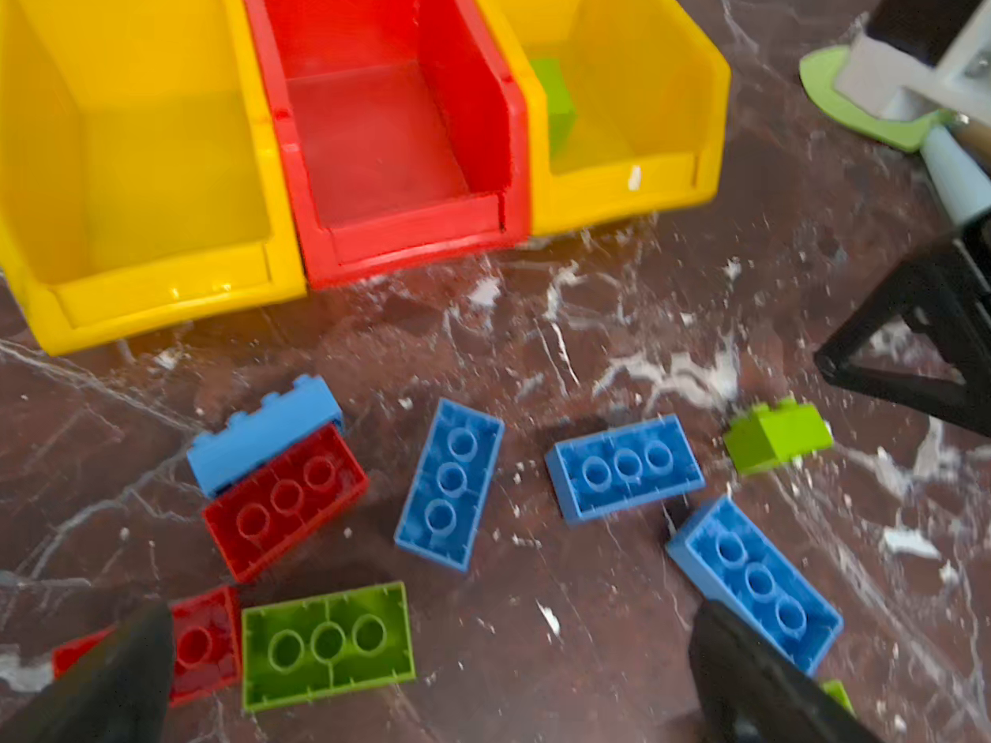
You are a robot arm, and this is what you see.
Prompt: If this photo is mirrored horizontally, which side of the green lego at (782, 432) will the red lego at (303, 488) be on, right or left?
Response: Right

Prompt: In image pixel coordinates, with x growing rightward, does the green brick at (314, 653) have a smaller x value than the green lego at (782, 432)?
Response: Yes

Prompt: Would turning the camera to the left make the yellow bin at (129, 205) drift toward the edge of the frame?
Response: No

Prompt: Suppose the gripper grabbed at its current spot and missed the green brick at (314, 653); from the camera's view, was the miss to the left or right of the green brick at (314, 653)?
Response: Right

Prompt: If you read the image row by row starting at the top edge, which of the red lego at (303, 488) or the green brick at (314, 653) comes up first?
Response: The red lego

